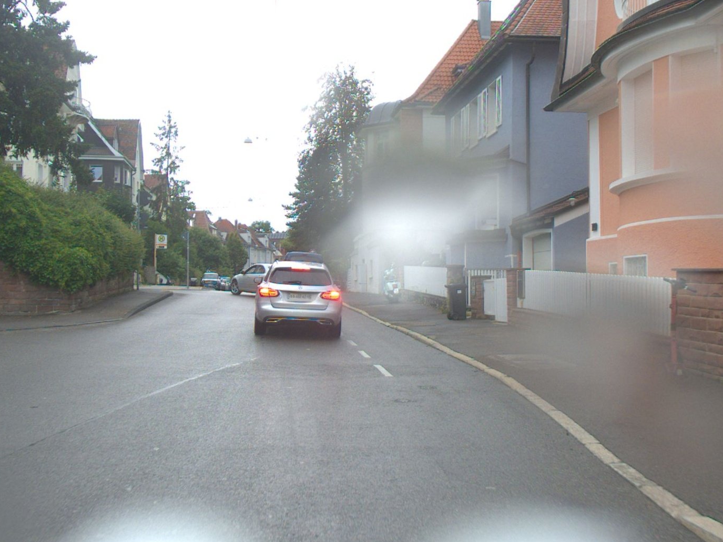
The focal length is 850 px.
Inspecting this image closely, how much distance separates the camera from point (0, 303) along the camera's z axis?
2187cm

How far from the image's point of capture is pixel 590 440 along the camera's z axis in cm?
734

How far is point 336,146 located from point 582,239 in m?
30.0

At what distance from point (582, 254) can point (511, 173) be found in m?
4.11

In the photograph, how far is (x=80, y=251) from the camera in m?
22.2

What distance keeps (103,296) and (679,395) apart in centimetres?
1996

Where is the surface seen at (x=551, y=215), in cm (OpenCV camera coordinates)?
(517, -144, 2331)

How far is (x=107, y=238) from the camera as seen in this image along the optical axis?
23.7 meters

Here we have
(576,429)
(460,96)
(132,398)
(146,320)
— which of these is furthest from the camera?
(460,96)

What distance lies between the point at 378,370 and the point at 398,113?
1252 inches

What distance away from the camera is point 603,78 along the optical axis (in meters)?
17.7

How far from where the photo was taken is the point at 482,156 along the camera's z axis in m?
26.9

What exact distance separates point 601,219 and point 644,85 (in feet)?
14.4

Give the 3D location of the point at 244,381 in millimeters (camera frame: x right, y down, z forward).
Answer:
(-1492, 1343, 10815)

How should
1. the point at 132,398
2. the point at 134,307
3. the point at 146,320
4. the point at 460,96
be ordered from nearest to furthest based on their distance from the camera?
the point at 132,398
the point at 146,320
the point at 134,307
the point at 460,96

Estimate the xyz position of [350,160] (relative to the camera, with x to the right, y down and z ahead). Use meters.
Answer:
(-0.66, -6.54, 52.51)

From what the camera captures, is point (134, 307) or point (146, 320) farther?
point (134, 307)

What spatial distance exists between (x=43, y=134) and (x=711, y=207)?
21.5m

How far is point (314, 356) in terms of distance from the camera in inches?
534

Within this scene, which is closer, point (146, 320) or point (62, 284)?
point (146, 320)

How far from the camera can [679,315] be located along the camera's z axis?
1117 cm

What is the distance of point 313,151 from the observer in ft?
167

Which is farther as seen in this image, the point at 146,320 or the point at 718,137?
the point at 146,320
